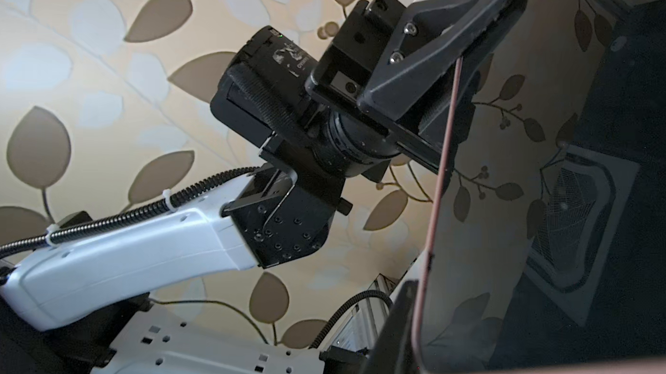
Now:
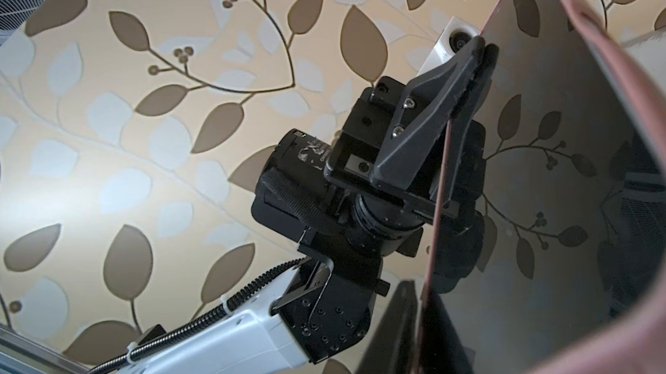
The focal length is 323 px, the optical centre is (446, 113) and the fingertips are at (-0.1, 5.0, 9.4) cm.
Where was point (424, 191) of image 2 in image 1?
[413, 126]
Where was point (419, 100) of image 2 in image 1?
[422, 28]
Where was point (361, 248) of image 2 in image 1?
[327, 165]
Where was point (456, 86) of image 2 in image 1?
[476, 23]
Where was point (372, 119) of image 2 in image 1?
[366, 37]
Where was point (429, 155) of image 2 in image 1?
[428, 91]
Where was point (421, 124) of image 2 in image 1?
[428, 56]
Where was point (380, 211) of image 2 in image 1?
[357, 135]
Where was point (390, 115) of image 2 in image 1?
[386, 37]
